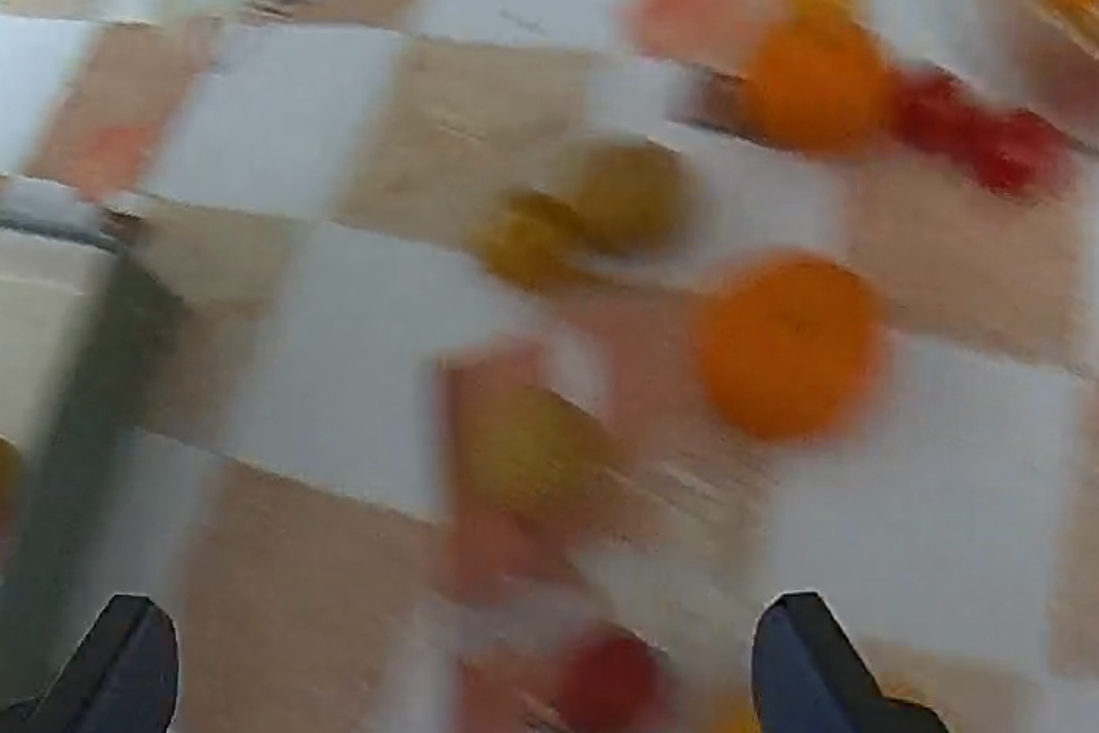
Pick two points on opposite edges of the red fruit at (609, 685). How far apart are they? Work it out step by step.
Real span ≈ 2.1 cm
Edge pixels: (554, 685), (666, 685)
Span in the image = 666 − 554 = 112 px
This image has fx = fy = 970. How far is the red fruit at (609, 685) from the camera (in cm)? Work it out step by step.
Depth = focal length × real span / span in the image = 970 × 2.1 / 112 = 18.2 cm
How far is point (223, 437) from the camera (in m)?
0.23
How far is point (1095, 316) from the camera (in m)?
0.18
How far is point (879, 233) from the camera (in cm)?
20.8
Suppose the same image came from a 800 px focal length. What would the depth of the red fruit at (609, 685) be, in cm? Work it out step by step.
Depth = focal length × real span / span in the image = 800 × 2.1 / 112 = 15.0 cm
